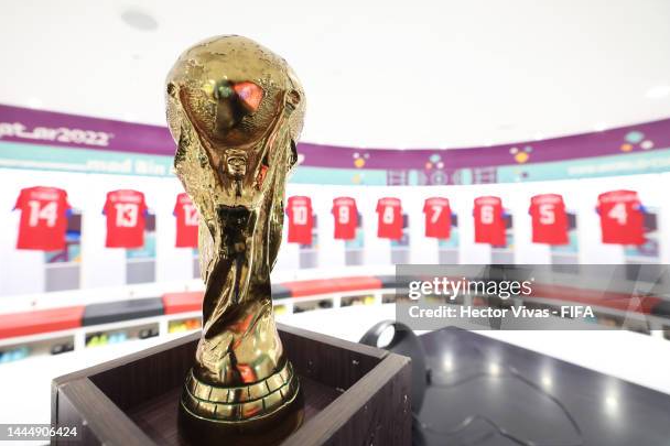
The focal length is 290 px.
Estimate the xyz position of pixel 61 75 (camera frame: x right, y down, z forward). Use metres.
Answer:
(-2.41, -1.30, 2.58)

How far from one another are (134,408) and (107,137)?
418cm

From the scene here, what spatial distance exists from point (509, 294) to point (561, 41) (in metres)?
2.24

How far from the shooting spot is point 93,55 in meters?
2.32

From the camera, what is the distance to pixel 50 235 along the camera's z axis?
3219mm

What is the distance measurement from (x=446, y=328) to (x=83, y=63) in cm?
380

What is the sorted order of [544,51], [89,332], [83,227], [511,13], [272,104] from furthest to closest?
[83,227]
[89,332]
[544,51]
[511,13]
[272,104]

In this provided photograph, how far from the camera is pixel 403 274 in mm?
4397

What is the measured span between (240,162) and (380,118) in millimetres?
3636

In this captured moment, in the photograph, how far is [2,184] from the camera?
3200 mm

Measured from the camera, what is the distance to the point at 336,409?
431mm

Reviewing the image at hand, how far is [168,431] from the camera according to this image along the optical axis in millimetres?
489

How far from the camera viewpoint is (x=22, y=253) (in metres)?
3.51

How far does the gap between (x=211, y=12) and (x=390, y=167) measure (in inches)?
159

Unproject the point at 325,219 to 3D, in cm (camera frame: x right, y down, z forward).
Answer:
(-17, -6, 524)

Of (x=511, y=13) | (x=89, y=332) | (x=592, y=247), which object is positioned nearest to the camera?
(x=511, y=13)

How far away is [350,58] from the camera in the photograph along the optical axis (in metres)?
2.42

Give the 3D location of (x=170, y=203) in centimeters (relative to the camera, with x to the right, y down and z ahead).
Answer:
(-230, -28, 409)

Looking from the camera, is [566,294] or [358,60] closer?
[358,60]

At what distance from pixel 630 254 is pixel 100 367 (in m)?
6.15

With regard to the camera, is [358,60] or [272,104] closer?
[272,104]

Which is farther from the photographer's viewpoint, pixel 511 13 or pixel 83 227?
pixel 83 227

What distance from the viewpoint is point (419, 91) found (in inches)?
118
